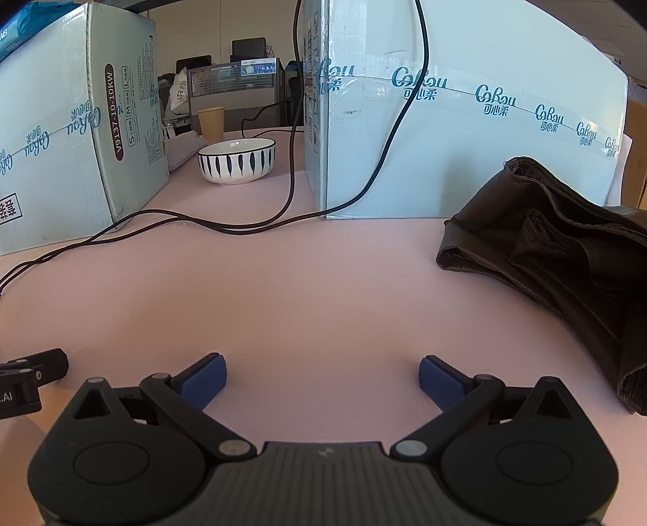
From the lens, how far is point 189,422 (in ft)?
0.208

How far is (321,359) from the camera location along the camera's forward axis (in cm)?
15.9

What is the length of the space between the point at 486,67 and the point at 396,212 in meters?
0.180

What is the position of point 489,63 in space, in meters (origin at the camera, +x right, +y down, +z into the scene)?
(0.154, -0.211, 0.194)

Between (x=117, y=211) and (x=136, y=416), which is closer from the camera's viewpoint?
(x=136, y=416)

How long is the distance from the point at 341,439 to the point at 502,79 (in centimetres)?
32.7

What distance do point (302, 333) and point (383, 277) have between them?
7.8cm

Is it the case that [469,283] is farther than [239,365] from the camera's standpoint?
Yes

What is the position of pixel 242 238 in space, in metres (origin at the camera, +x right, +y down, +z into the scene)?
(-0.074, -0.044, 0.260)

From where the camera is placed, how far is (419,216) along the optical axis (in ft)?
0.982

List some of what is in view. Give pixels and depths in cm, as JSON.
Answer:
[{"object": "pink table", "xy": [324, 291], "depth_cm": 20.4}, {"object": "dark brown garment", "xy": [566, 259], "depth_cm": 17.3}, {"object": "striped white bowl", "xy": [237, 162], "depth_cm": 34.8}]

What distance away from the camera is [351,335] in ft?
0.571

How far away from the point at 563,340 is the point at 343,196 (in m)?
0.225

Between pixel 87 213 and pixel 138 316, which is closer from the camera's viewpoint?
pixel 138 316

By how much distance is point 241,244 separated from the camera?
0.252 metres

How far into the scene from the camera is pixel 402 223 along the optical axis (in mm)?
288

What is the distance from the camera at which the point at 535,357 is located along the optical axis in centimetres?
15.6

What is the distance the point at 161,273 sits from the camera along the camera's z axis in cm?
21.8
